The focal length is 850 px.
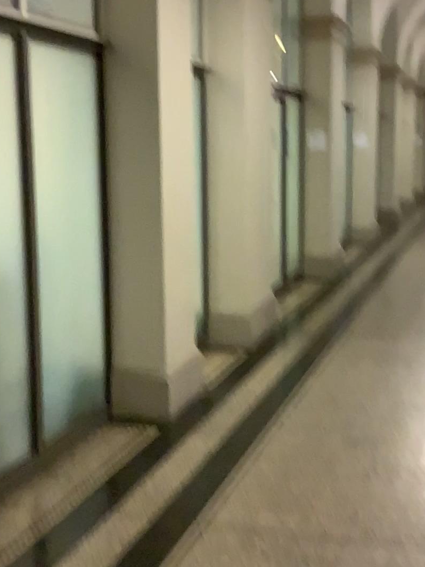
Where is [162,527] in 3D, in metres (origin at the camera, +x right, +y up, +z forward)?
(-0.22, -1.07, 3.80)

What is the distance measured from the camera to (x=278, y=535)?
3.68 metres

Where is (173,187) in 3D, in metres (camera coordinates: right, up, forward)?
(-0.22, 0.56, 4.98)

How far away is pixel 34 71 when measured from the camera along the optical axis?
4.08 m

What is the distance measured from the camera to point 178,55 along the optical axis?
16.1 feet

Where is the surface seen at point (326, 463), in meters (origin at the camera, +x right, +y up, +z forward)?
(0.60, -0.94, 4.46)

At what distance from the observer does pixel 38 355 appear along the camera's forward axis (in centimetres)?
427

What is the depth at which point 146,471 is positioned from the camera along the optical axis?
4457mm

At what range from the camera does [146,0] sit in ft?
15.5

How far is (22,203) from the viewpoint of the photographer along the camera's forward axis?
404 centimetres

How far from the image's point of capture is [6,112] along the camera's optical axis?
153 inches

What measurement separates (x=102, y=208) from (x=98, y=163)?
0.82ft

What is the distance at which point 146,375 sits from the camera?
5.07m
